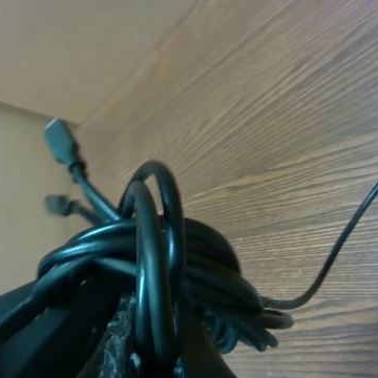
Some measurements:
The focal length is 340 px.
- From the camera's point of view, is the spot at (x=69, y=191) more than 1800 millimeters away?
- No.
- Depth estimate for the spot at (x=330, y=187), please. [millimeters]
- ~378 millimeters.
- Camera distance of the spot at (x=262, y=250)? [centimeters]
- ~43.7 centimeters.
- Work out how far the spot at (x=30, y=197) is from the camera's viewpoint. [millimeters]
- ~980 millimeters.
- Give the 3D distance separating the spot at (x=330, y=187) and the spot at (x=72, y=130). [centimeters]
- ~92.7 centimeters.
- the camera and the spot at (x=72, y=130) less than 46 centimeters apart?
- No.
